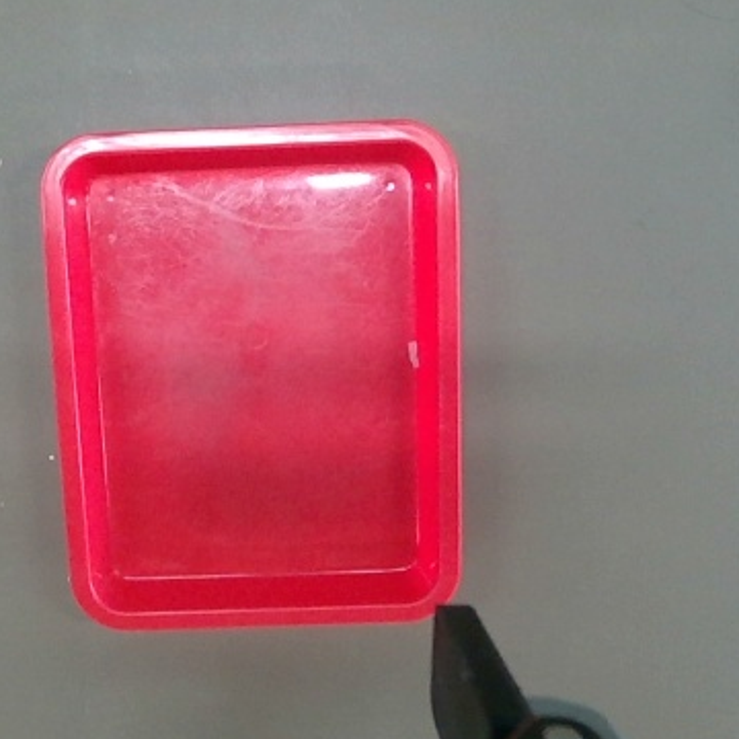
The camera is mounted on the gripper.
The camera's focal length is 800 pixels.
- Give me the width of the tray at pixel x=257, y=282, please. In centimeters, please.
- Around 26.6cm
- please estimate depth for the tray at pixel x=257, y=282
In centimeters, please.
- Around 53.9cm
